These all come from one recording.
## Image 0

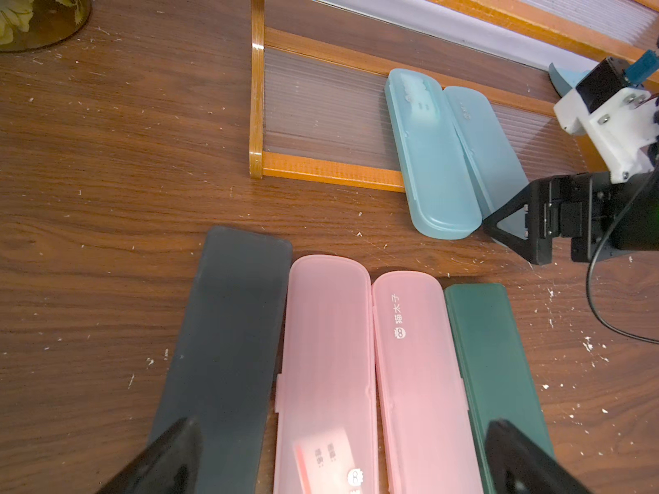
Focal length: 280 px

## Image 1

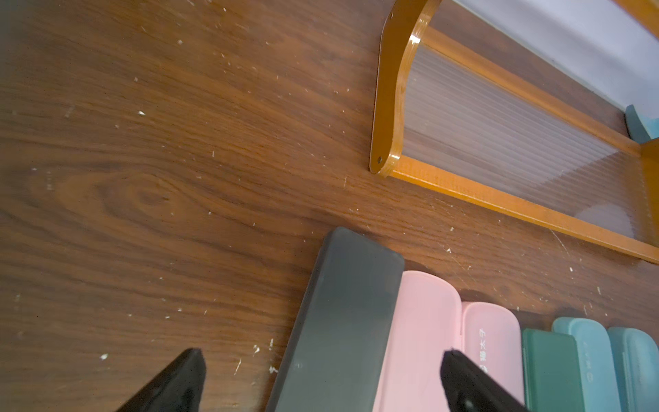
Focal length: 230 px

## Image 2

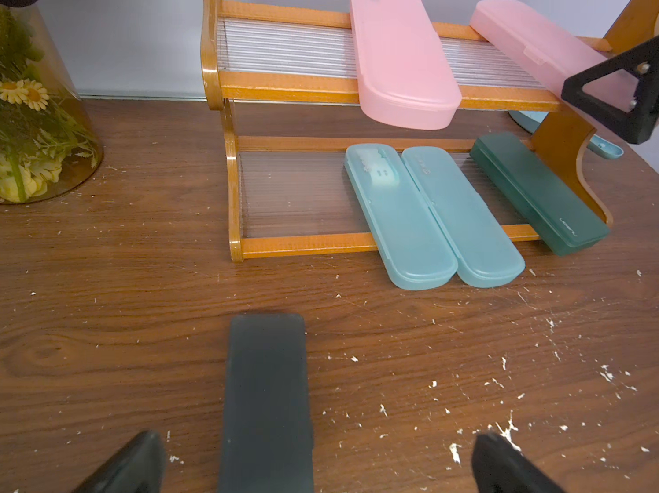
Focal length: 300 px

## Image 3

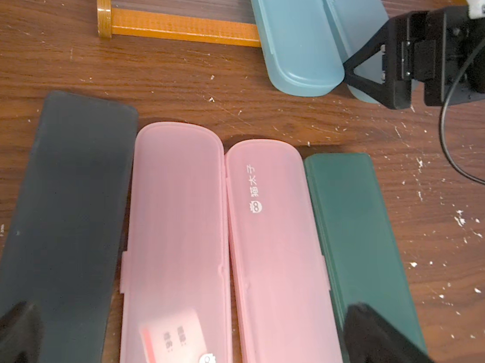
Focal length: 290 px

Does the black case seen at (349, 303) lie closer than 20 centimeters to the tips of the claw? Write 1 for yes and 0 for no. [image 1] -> 1
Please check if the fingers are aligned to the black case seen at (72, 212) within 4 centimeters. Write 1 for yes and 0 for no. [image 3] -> 0
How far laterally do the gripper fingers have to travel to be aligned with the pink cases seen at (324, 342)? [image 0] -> The side-to-side move that centers the gripper on the pink cases seen at (324, 342) is 2.3 centimeters left.
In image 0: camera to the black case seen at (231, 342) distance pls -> The estimated depth of the black case seen at (231, 342) from the camera is 19.9 centimeters.
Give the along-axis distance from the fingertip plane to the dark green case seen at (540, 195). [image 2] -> Looking down the gripper's axis, the fingertips are behind the dark green case seen at (540, 195) by 32.7 centimeters.
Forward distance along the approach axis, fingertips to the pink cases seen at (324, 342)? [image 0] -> The remaining forward travel before the fingers are even with the pink cases seen at (324, 342) is 11.2 centimeters.
